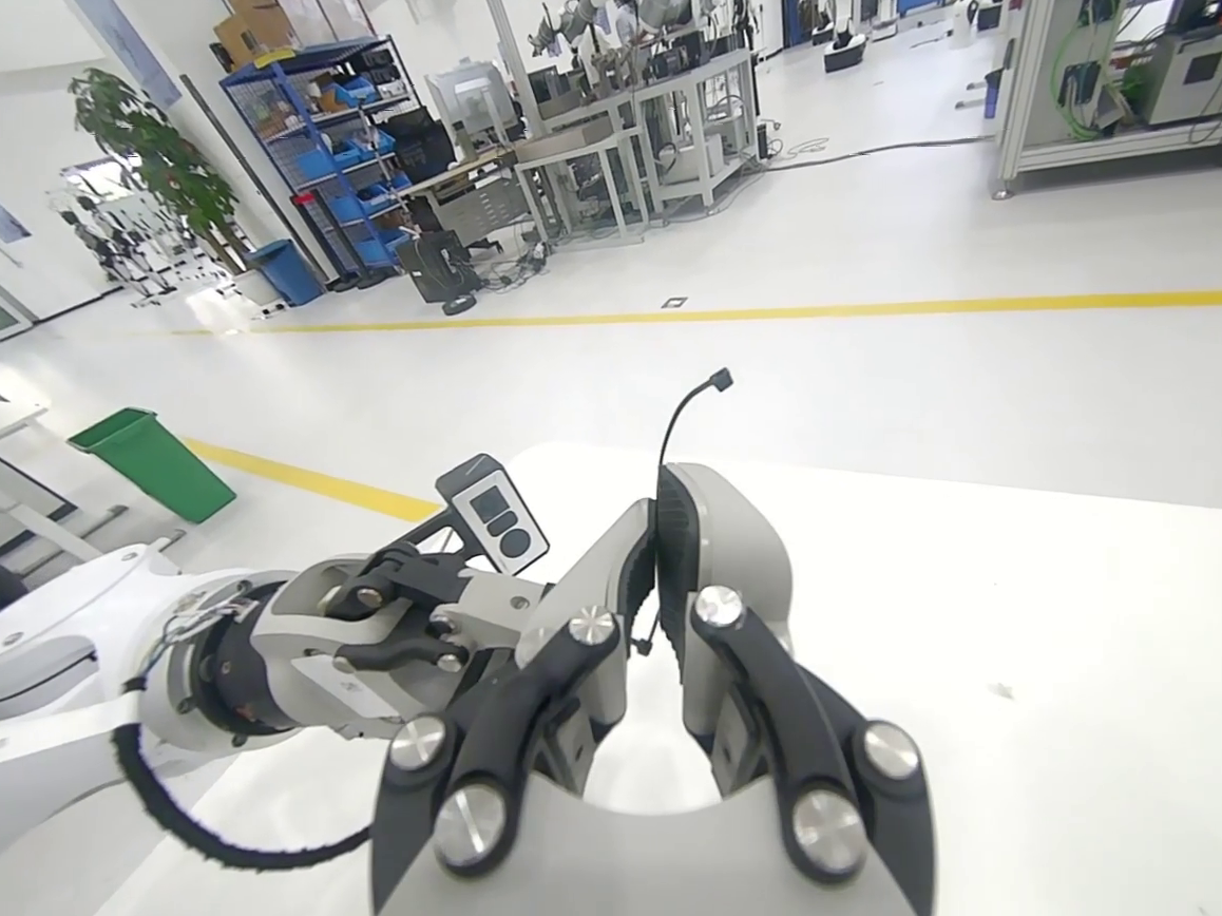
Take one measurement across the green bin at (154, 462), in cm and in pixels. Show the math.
True size ≈ 25.2 cm
Opposite edges: (139, 488), (173, 436)
Size in the image = √((173 − 139)² + (488 − 436)²) = 62 px
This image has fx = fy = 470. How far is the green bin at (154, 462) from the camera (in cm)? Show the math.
Distance from the camera = focal length × true size / size in the image = 470 × 25.2 / 62 = 191.0 cm
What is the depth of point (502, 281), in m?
3.61
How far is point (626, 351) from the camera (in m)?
2.30
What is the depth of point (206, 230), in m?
4.40
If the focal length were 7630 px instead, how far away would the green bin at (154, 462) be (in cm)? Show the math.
Distance from the camera = focal length × true size / size in the image = 7630 × 25.2 / 62 = 3101.2 cm
